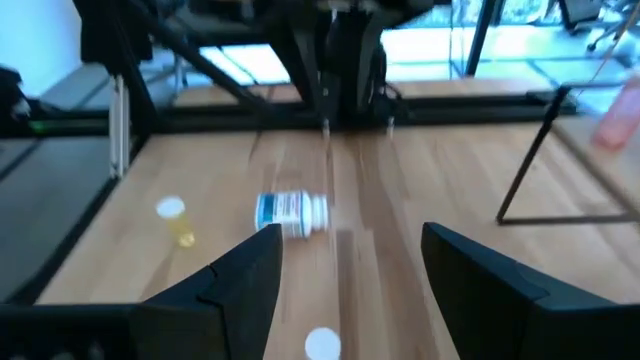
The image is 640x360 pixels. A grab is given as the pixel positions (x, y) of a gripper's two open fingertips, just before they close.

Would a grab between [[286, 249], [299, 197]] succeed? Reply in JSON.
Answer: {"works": true}

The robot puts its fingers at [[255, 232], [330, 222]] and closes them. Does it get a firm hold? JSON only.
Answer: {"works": true}

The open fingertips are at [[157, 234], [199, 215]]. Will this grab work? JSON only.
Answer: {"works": true}

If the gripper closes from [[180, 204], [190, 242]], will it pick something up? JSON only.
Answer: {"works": true}

